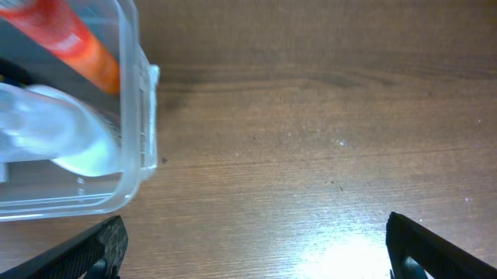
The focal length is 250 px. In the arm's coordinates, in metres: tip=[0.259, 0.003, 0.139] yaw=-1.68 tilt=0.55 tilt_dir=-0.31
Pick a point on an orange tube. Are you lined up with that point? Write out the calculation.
Orange tube: at (45, 18)
Spot straight below the gripper: (228, 191)
Error right in the picture ≈ -0.098 m
Error up in the picture ≈ 0.097 m
Picture right, in the arm's axes = (cos(yaw), sin(yaw)) = (cos(-1.68), sin(-1.68)) = (-0.109, -0.994)
Picture up, in the arm's axes = (-sin(yaw), cos(yaw)) = (0.994, -0.109)
Move = error right × picture right + error up × picture up = -0.098 × (-0.109, -0.994) + 0.097 × (0.994, -0.109) = (0.107, 0.087) m
Goal = tip + move = (0.259, 0.003) + (0.107, 0.087) = (0.366, 0.090) m
Distance to move = √(0.107² + 0.087²) = 0.138 m
Lined up (within 0.02 m)? 0.138 ≥ 0.02, so no
